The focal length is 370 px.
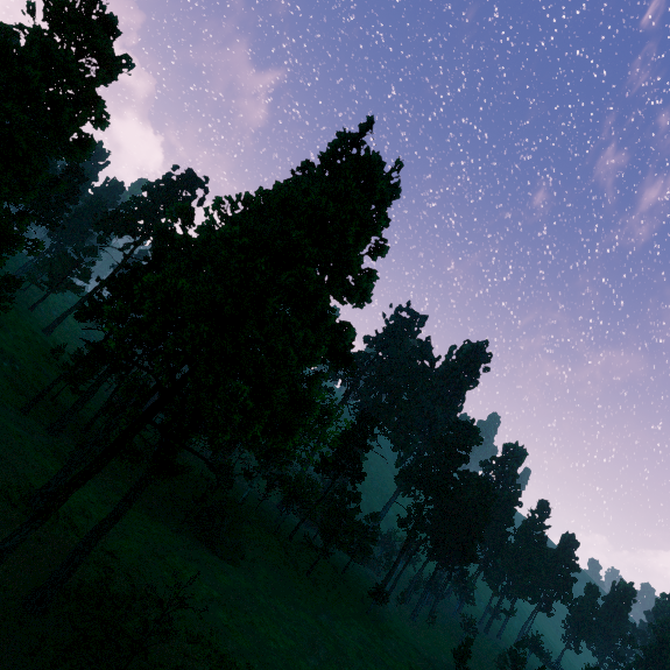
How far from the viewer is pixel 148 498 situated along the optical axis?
149 ft

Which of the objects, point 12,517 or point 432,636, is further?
point 432,636

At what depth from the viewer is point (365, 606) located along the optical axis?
60543 mm

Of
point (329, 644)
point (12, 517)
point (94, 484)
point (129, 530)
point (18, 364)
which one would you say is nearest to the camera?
point (12, 517)

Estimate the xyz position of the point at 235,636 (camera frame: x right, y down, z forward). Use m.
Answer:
(-8.34, 25.50, 31.62)

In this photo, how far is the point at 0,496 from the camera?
26402 millimetres

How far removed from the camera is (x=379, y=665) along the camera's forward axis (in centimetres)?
4623

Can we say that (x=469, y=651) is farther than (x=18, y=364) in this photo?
Yes

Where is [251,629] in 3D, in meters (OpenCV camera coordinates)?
(-7.64, 26.96, 34.21)

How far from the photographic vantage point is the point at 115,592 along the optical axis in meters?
26.7

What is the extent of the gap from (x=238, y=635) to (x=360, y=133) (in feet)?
129

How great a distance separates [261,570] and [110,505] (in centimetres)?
2131

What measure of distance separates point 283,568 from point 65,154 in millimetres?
54752

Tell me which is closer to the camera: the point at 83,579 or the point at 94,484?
the point at 83,579

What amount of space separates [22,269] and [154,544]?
238ft

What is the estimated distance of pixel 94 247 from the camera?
247ft

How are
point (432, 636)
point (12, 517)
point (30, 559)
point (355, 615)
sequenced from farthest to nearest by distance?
point (432, 636) → point (355, 615) → point (12, 517) → point (30, 559)

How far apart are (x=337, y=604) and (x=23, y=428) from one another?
4699cm

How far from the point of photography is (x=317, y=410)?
15.5m

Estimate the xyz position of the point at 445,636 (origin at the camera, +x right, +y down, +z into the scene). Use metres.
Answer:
(21.94, 59.39, 73.14)

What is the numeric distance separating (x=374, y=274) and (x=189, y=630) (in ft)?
98.2

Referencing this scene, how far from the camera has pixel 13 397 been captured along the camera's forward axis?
4082 cm

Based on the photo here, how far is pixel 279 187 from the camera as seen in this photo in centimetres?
1630
